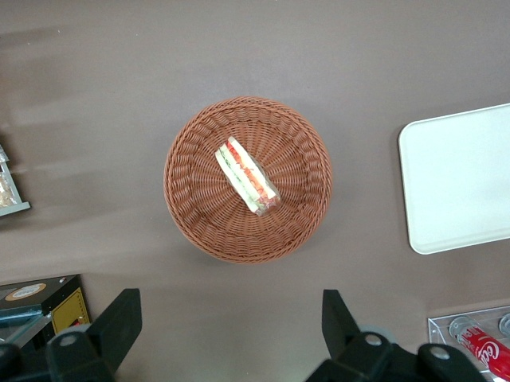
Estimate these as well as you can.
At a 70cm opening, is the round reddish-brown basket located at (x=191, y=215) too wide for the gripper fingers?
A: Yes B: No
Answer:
B
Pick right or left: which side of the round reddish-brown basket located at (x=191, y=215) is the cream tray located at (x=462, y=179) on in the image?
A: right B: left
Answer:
A
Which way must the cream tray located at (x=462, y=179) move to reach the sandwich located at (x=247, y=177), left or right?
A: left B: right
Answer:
A
